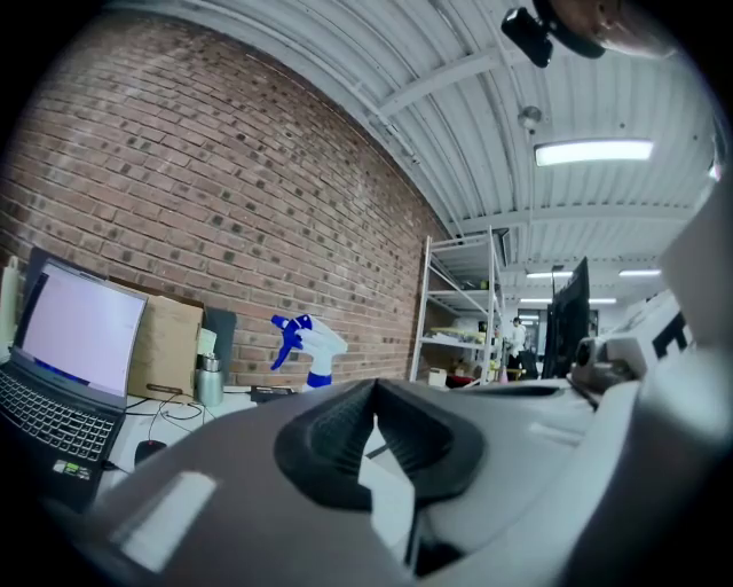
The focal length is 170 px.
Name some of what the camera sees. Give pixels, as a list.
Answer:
- spray bottle (310, 350)

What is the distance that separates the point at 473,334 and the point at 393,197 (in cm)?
124.1

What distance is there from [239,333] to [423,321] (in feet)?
4.287

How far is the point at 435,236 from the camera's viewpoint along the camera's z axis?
1.881m

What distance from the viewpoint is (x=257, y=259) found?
0.612 meters

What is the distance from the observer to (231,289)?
21.51 inches

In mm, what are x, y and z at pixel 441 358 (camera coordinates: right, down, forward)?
(902, 810, 1973)

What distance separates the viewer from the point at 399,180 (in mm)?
1343

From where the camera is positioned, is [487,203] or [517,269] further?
[517,269]

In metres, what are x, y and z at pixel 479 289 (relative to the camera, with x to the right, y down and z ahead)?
(0.870, -0.027, 1.225)

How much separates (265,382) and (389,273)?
999 millimetres

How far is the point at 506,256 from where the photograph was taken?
2721mm

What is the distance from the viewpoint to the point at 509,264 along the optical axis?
10.023 feet

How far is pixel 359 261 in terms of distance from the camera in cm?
101.3

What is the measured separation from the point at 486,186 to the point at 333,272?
2.166 metres

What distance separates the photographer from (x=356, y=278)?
100.1 cm

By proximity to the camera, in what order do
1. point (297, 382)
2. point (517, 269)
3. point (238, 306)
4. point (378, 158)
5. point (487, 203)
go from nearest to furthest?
point (238, 306) < point (297, 382) < point (378, 158) < point (487, 203) < point (517, 269)

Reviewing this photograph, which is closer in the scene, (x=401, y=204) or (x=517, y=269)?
(x=401, y=204)
